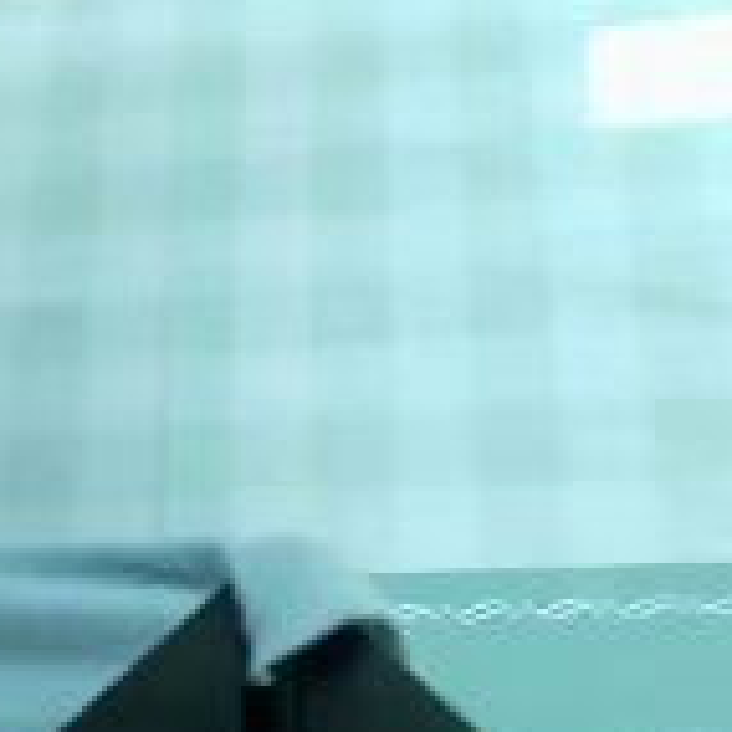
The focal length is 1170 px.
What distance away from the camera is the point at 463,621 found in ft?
1.746

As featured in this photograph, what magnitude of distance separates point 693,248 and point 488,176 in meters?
0.107

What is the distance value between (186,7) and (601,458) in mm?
350

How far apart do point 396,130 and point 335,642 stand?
499mm

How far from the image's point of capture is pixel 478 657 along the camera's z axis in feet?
1.722

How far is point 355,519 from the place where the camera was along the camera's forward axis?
0.554 m

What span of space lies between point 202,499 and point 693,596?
22.8 cm

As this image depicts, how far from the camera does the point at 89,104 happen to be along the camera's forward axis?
2.174ft

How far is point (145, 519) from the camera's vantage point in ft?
1.849

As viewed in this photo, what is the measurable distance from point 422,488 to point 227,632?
0.394 meters

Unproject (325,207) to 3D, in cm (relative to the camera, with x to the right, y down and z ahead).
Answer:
(-2.2, -8.4, 62.2)

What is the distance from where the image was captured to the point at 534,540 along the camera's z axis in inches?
21.39

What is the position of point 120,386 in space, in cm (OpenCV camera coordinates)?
(-12.6, 1.0, 59.2)

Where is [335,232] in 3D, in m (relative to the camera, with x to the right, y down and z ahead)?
(-0.016, -0.070, 0.615)

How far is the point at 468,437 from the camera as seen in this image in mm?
565

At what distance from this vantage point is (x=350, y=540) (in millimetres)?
550

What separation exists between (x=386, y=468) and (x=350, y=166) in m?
0.171

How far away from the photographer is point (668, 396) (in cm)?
56.5
